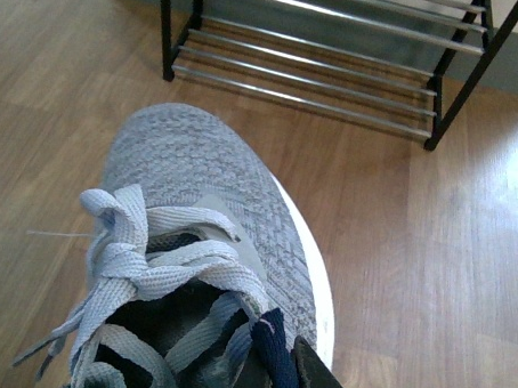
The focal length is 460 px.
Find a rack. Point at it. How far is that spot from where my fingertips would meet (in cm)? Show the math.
Where the fingertips would meet: pixel (280, 351), depth ≈ 10.0 cm
Rack: pixel (382, 93), depth ≈ 93.4 cm
Ahead = object depth − fingertip depth = 93.4 − 10.0 = 83.4 cm
Right of the fingertips ≈ 27.7 cm
Down from the fingertips ≈ -34.6 cm
Straight-line distance = √(ahead² + right² + down²) = √(83.4² + 27.7² + (-34.6)²) = 94.4 cm
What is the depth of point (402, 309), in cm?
66.2
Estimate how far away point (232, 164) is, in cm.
17.9
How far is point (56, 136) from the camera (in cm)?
74.6
